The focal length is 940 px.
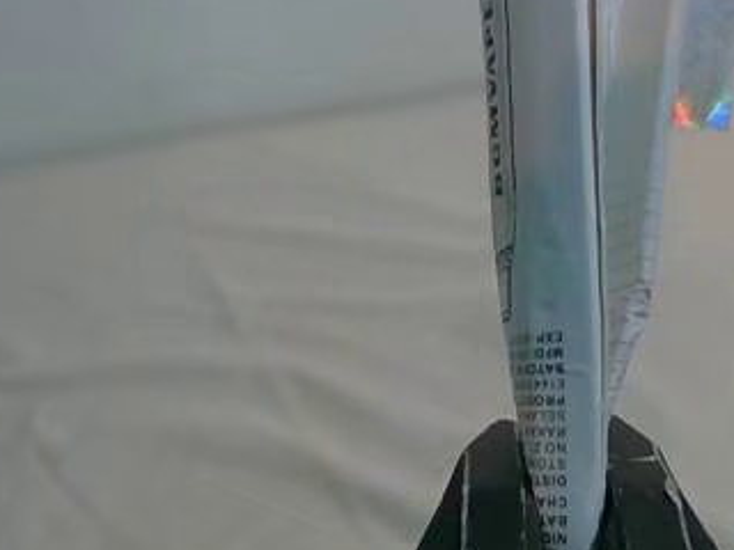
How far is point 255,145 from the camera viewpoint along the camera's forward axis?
0.851 meters

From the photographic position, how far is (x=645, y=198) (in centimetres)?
9.1

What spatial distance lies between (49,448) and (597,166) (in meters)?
0.489

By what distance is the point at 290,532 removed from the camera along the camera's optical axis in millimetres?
450

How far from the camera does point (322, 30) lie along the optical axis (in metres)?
0.880

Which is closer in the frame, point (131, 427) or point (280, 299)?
point (131, 427)

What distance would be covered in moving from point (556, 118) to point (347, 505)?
39.6 cm

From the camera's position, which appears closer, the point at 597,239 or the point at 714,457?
the point at 597,239

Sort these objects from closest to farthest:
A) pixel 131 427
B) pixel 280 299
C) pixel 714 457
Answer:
1. pixel 714 457
2. pixel 131 427
3. pixel 280 299

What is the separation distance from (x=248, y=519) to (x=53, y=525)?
96 mm

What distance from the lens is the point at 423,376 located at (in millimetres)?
534

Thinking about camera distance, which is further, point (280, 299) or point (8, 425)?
point (280, 299)

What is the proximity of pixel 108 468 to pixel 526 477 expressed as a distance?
45.4cm

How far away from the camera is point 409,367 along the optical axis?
54.2cm

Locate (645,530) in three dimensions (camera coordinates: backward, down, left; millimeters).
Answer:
(-75, 21, -23)

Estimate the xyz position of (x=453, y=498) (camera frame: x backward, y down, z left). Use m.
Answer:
(-0.082, 0.020, -0.008)

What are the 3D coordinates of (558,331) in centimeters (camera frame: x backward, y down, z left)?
(-8.3, 0.5, -1.7)

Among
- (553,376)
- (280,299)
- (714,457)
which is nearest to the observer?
(553,376)

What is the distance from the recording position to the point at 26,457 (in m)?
0.522

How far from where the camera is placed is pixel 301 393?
536 mm

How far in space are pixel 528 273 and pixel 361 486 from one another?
0.396m

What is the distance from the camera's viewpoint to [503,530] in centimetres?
7.7
